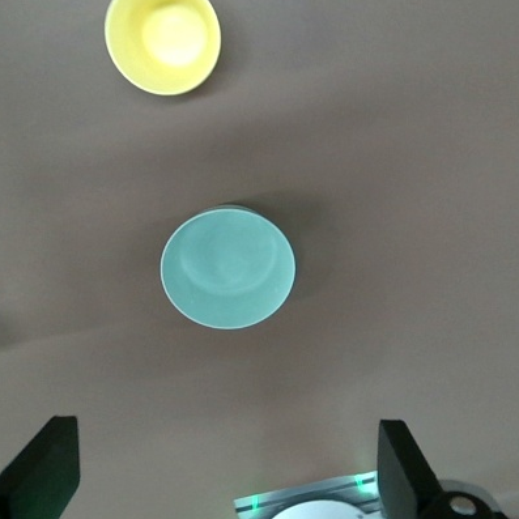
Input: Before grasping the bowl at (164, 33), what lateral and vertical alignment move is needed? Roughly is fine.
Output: Left: 69 mm, up: 202 mm.
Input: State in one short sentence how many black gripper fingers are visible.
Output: There are two black gripper fingers visible.
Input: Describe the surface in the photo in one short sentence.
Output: It is a plain, smooth, greyish-brown surface.
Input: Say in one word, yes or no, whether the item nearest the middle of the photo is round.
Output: Yes
